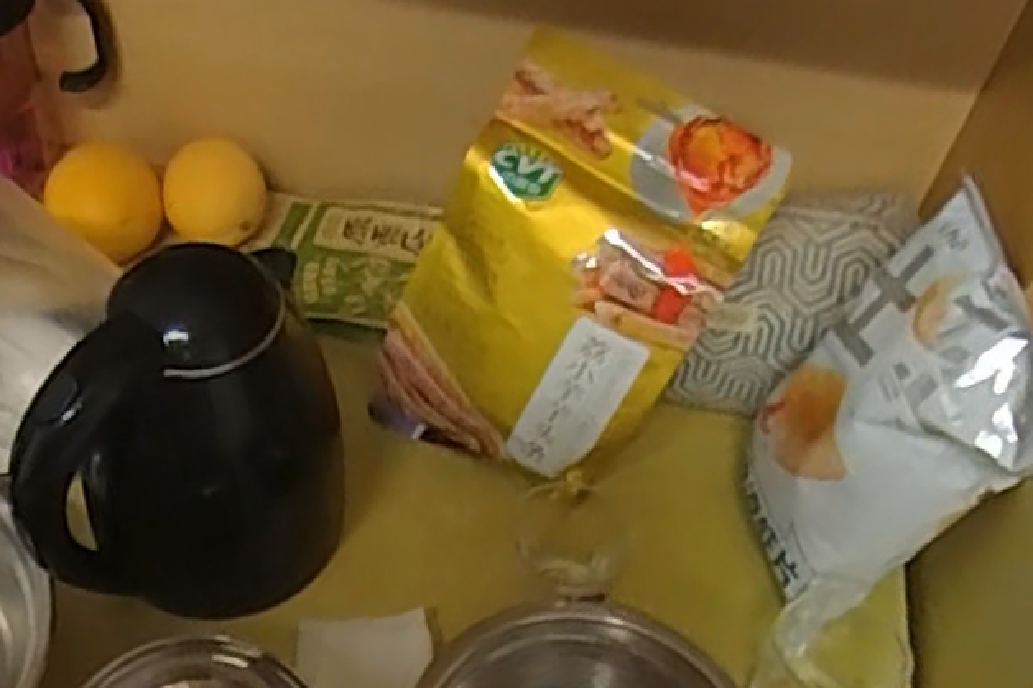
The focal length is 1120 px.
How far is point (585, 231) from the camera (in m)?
0.665
